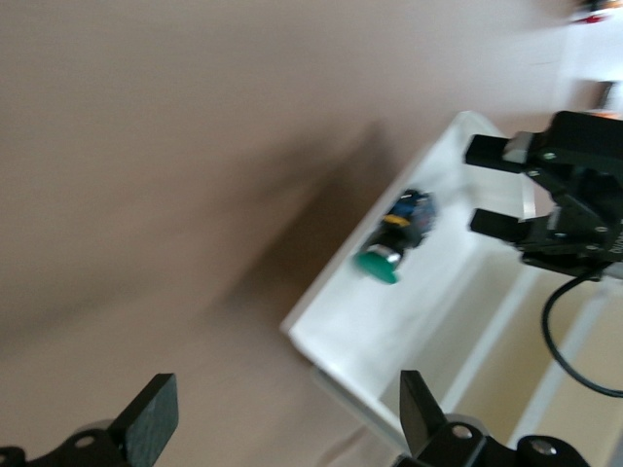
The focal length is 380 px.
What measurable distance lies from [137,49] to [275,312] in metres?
0.261

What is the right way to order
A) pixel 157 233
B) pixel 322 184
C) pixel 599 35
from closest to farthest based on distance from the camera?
pixel 157 233 < pixel 322 184 < pixel 599 35

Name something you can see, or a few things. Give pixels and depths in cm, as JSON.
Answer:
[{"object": "green-capped button", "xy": [394, 248], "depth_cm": 34.1}]

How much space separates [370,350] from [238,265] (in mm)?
184

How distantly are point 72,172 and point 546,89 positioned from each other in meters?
0.699

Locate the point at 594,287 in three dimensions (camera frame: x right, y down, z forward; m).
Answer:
(0.303, 0.054, 0.404)

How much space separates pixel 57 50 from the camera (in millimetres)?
203

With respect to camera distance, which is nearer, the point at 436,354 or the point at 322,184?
the point at 322,184

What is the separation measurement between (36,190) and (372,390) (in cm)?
35.8

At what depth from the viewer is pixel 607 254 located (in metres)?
0.290

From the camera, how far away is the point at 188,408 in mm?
358

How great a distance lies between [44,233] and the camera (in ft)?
0.752

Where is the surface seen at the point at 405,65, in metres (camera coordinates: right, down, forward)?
(0.092, -0.175, 0.382)

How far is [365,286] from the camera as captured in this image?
15.24 inches

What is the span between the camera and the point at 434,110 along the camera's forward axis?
441mm

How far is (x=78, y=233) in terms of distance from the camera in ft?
0.793

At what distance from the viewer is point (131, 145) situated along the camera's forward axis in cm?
24.4

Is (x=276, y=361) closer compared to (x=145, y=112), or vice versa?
(x=145, y=112)
